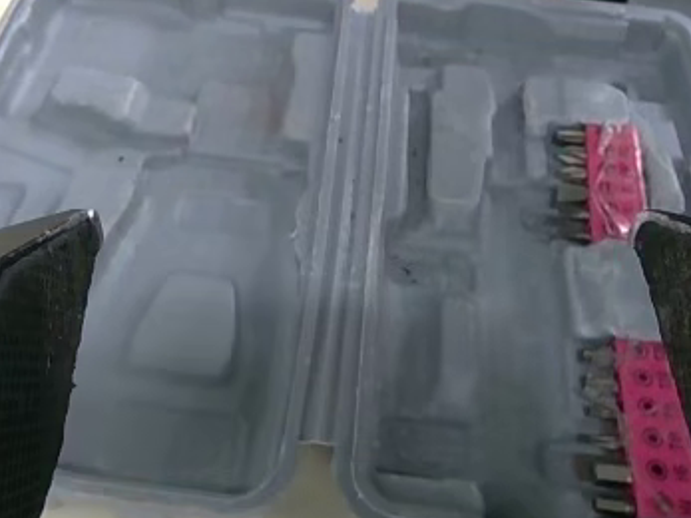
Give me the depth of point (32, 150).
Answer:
Looking through the camera, point (32, 150) is about 23.4 centimeters away.
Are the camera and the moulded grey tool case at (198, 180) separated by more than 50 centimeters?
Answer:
No
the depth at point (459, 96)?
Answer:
The image puts point (459, 96) at a depth of 25.6 centimeters.
